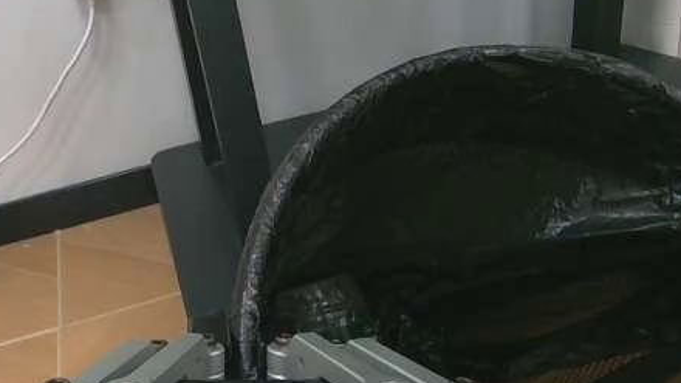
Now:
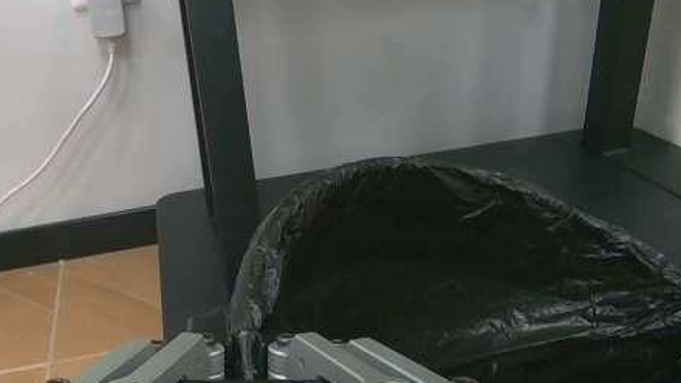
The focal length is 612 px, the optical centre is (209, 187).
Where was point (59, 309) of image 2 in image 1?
[62, 276]
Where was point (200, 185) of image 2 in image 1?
[194, 138]
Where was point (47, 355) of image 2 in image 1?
[56, 321]
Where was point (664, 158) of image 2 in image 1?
[654, 67]
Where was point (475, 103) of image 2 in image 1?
[461, 33]
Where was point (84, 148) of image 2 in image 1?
[71, 110]
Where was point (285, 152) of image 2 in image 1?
[276, 99]
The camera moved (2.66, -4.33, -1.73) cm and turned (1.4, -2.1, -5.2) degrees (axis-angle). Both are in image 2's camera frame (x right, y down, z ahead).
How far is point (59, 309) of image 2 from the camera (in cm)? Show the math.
Match in image 1: (62, 276)
Lens distortion: small
With the camera's turn undone = (62, 276) rotated by (-1.4, 2.1, 5.2) degrees = (77, 278)
Parallax in y = 278 − 309 = -31 px
Pixels from centre = 278 − 187 = 91 px
Depth = (focal length × move down − pixels from centre × move ahead) / parallax = (612 × (-4.33) − 91 × (-1.73)) / (-31) = (-2649.96 − (-157.43)) / (-31) = -2492.53 / (-31) = 80.4 cm
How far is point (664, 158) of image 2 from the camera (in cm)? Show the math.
Match in image 1: (654, 67)
Lens distortion: small
With the camera's turn undone = (654, 67) rotated by (-1.4, 2.1, 5.2) degrees = (696, 122)
Parallax in y = 122 − 158 = -36 px
Pixels from centre = 122 − 187 = -65 px
Depth = (focal length × move down − pixels from centre × move ahead) / parallax = (612 × (-4.33) − (-65) × (-1.73)) / (-36) = (-2649.96 − 112.45) / (-36) = -2762.41 / (-36) = 76.7 cm
